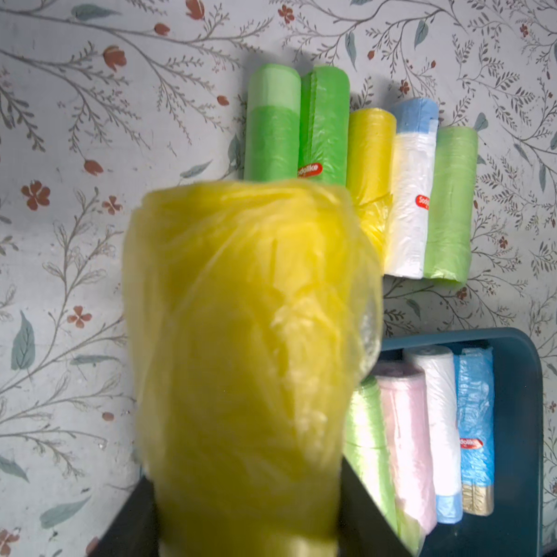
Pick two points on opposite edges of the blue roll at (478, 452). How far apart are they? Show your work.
Real size ≈ 15.3 cm
Endpoints: (473, 348), (481, 515)
Apparent size = √((481 - 473)² + (515 - 348)²) = 167 px
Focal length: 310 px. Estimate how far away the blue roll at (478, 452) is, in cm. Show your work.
Distance from the camera = focal length · real size / apparent size = 310 · 15.3 / 167 = 28.4 cm
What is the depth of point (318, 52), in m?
0.28
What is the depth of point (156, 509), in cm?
7.0
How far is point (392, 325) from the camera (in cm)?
31.2
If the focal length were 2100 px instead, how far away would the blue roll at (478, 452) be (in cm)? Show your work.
Distance from the camera = focal length · real size / apparent size = 2100 · 15.3 / 167 = 192.4 cm
